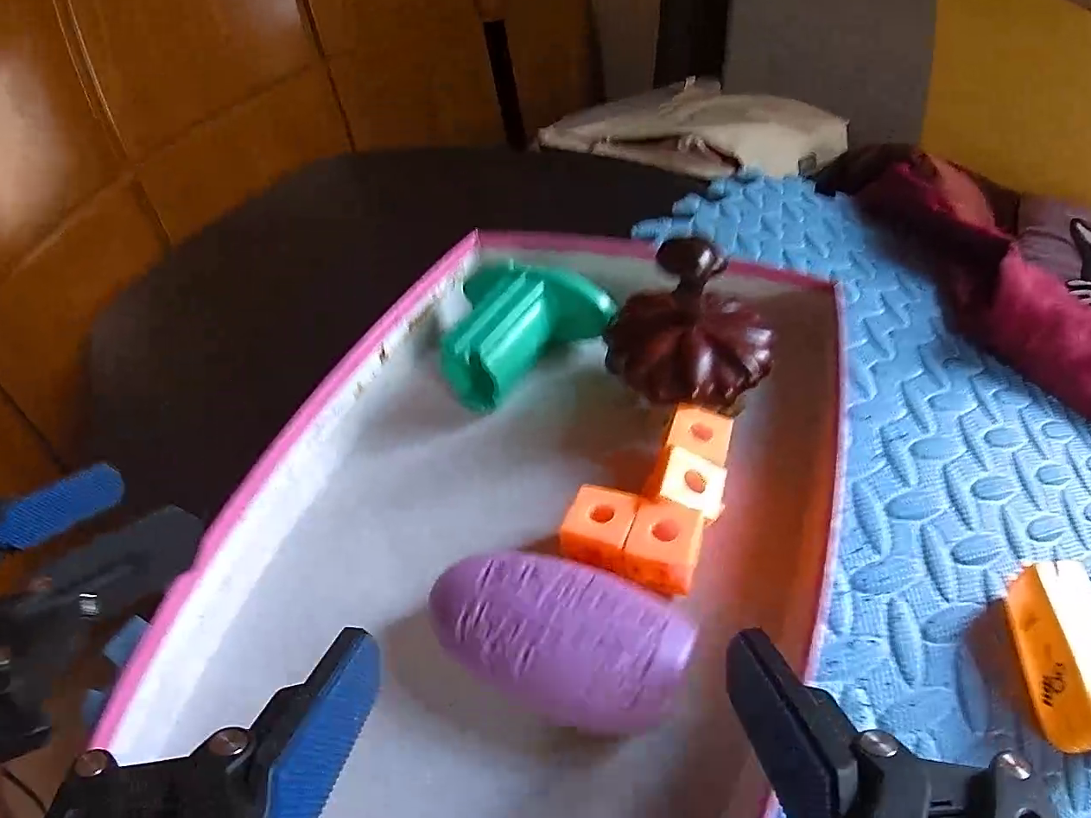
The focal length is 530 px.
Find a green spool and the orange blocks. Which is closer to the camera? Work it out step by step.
Green spool: at (512, 333), depth ~ 20.2 cm
Orange blocks: at (650, 515), depth ~ 15.2 cm
Depths: 15.2 < 20.2
Closer: orange blocks
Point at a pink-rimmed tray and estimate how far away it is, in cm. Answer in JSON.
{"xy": [288, 489], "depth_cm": 19.3}
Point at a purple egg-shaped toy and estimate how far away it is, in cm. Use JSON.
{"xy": [560, 653], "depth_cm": 12.4}
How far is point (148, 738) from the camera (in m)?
0.14
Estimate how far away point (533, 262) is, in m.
0.26
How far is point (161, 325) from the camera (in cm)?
41.0
